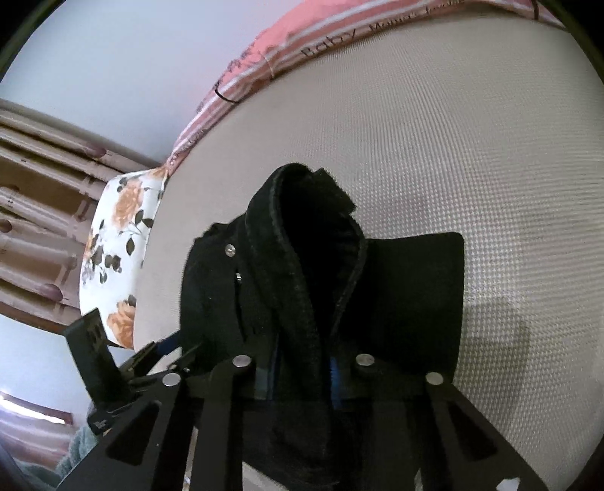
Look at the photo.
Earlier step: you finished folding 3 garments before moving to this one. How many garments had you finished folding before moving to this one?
You had finished folding 3 garments.
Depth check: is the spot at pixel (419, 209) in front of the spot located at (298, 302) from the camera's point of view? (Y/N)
N.
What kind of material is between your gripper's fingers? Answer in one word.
Fabric
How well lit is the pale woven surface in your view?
Fairly well lit
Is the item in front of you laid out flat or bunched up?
Partly bunched up
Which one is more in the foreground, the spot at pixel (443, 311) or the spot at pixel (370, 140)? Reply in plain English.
The spot at pixel (443, 311) sits closer.
